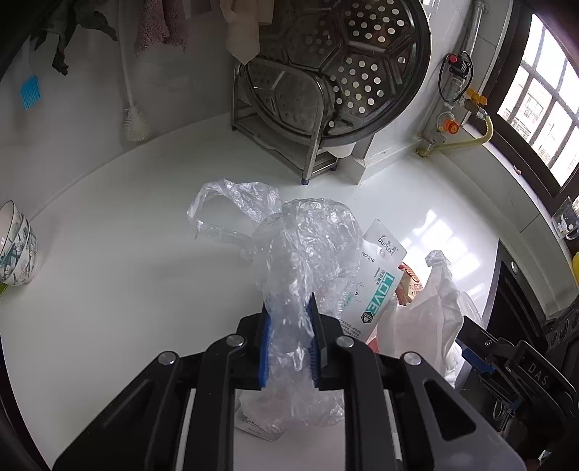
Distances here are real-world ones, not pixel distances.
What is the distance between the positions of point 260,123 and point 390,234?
1.068 ft

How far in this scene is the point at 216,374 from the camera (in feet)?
0.192

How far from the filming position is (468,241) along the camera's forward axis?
0.339 metres

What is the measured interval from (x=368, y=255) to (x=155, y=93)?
0.385 meters

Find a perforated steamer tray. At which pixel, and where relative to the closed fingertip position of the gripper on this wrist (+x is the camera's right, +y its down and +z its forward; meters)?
(337, 73), offset (0.059, -0.243, 0.080)

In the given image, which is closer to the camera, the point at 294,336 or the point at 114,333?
the point at 294,336

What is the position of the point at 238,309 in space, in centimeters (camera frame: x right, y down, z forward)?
(-5.4, 7.1, 22.3)

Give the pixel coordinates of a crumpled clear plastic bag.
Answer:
[308,261]

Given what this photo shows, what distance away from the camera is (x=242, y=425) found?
15.4 cm

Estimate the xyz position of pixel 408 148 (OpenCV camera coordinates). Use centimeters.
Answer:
(28.3, -22.3, 43.7)

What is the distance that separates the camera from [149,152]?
0.315 metres

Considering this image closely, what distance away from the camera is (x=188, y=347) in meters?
0.191

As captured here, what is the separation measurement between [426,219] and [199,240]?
0.374 metres

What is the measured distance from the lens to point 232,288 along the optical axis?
0.235 metres

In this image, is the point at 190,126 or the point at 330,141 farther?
the point at 190,126

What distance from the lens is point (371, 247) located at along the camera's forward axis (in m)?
0.190

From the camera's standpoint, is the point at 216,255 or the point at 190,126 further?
the point at 190,126

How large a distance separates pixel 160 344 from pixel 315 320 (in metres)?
0.189

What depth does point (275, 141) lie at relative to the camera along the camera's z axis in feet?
1.143
